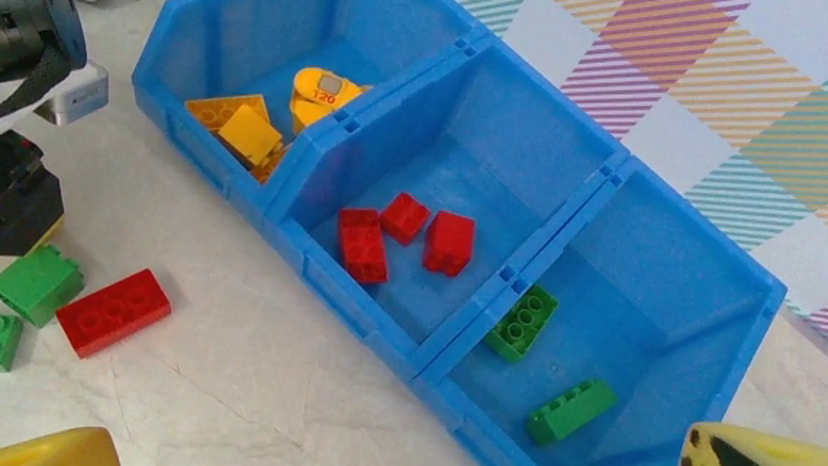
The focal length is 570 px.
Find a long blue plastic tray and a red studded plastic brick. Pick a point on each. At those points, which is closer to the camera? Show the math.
Long blue plastic tray: pixel (460, 127), depth ~ 53.7 cm
Red studded plastic brick: pixel (128, 305), depth ~ 37.9 cm
Depths: 37.9 < 53.7
Answer: red studded plastic brick
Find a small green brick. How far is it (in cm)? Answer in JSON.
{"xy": [41, 282], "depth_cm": 36.1}
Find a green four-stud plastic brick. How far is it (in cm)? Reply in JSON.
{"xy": [511, 337], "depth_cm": 44.0}
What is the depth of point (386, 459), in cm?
39.6
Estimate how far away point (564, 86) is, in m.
0.628
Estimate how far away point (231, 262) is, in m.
0.436
